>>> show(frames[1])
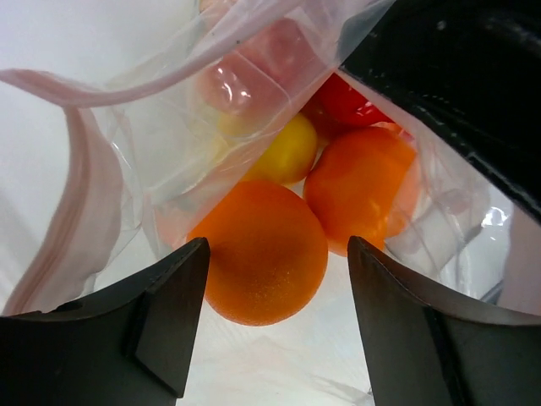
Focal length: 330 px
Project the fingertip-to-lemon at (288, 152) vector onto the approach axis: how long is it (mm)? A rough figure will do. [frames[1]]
63 millimeters
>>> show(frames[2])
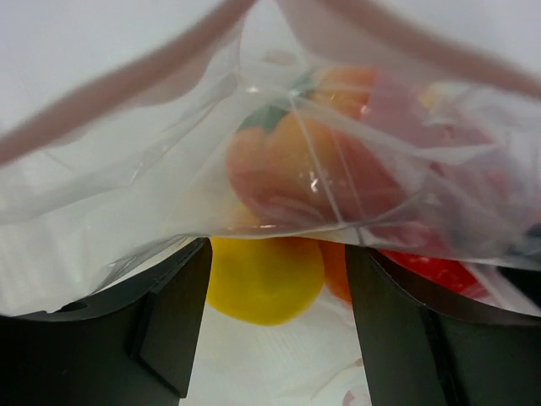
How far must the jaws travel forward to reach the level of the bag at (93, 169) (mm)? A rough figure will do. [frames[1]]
90 millimeters
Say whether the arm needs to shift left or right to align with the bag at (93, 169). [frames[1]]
Left
